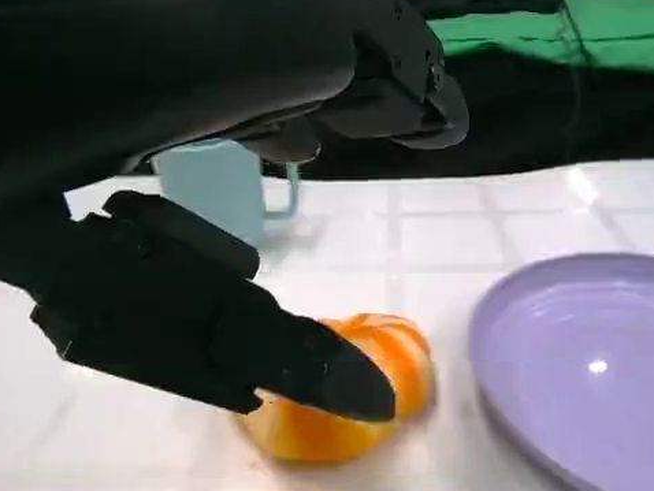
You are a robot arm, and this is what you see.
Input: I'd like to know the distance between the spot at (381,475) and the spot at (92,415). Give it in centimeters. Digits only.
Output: 15.4
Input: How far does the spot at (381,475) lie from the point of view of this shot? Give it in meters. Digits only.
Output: 0.243
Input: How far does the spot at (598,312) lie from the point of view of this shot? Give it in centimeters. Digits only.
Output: 31.9
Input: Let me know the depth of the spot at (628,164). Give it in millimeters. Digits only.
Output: 551
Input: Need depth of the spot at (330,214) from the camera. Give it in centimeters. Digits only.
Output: 48.7
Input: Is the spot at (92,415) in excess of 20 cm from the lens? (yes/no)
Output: yes
